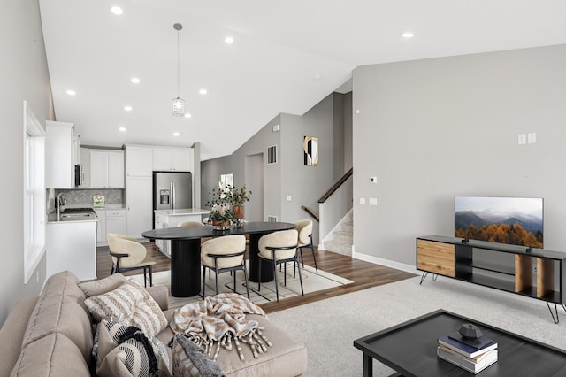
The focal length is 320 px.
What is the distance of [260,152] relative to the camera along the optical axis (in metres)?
8.19

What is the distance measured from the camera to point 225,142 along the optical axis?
8547mm

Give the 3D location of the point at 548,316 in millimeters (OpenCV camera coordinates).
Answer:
(2797, 1345, 3400)

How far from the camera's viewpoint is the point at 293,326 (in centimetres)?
316

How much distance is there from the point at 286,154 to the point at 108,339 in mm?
6349

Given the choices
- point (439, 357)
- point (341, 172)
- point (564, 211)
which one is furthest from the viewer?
point (341, 172)

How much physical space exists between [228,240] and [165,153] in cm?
534

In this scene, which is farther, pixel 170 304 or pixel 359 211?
pixel 359 211

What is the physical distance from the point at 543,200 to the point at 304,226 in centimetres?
301

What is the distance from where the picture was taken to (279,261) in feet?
13.1

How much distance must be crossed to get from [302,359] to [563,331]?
9.29ft

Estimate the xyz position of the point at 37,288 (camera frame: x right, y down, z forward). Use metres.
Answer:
(-2.47, 1.01, 3.25)

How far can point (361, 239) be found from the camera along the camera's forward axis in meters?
5.88

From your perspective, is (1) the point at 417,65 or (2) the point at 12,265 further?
(1) the point at 417,65

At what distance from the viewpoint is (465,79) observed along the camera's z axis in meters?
4.48

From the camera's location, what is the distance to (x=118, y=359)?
43.1 inches

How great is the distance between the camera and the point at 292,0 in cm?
331

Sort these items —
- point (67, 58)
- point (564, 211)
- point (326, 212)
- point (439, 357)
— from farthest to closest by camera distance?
1. point (326, 212)
2. point (67, 58)
3. point (564, 211)
4. point (439, 357)

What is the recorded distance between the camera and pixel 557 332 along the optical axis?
3031 millimetres

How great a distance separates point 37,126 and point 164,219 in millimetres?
3444

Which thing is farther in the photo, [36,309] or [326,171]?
[326,171]

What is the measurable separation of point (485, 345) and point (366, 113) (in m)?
4.55

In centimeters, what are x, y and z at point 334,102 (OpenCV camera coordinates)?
(132, -220, 823)
